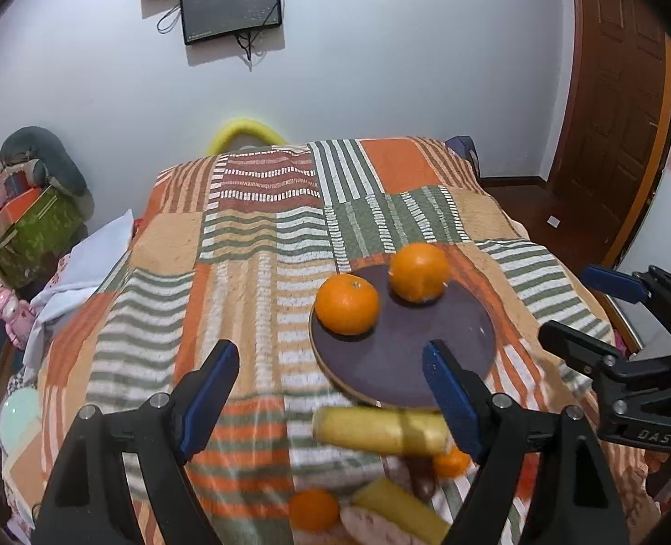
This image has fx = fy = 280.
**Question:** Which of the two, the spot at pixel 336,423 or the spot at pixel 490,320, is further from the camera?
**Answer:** The spot at pixel 490,320

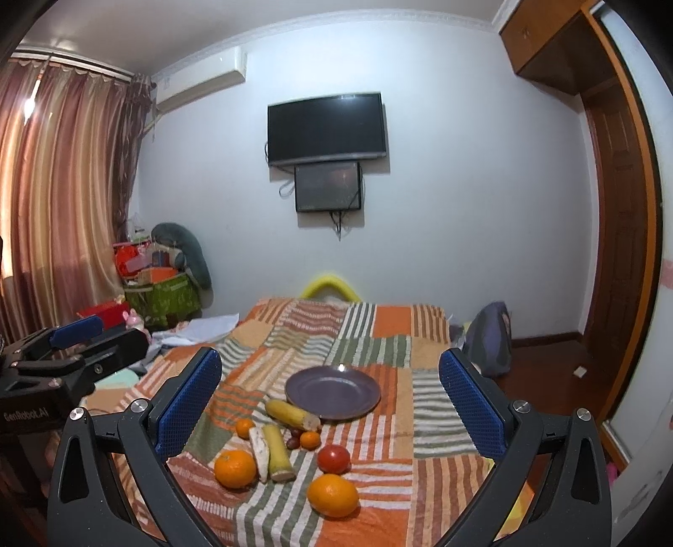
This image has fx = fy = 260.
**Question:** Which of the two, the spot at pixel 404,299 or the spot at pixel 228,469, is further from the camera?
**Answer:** The spot at pixel 404,299

